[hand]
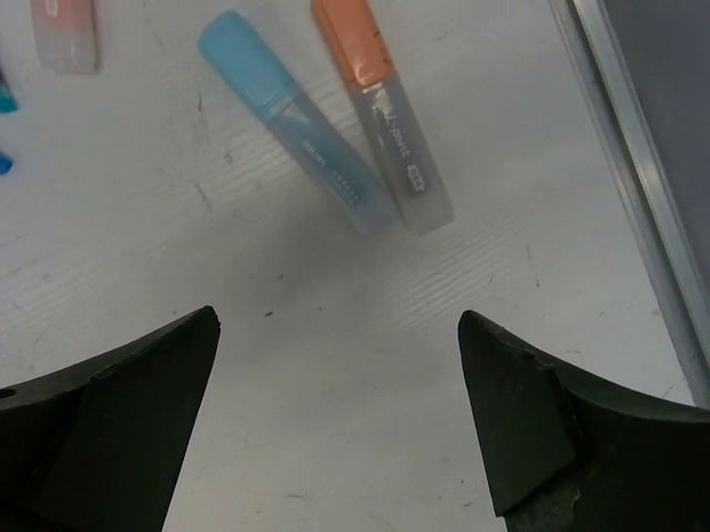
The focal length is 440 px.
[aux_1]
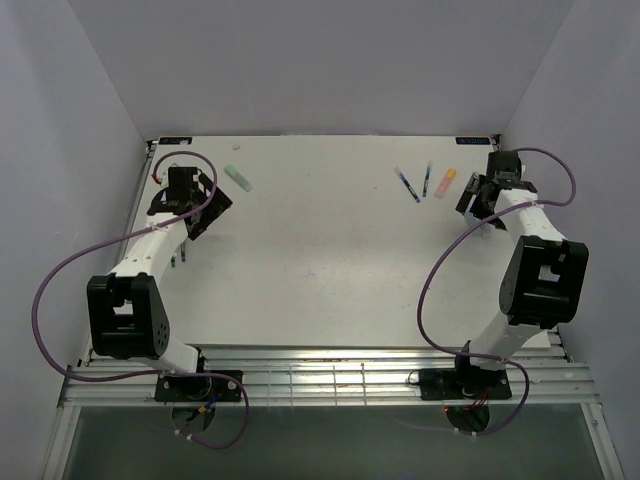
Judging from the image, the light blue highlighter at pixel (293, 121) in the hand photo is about 5 inches long.
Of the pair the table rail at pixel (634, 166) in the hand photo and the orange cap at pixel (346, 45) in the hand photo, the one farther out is the table rail.
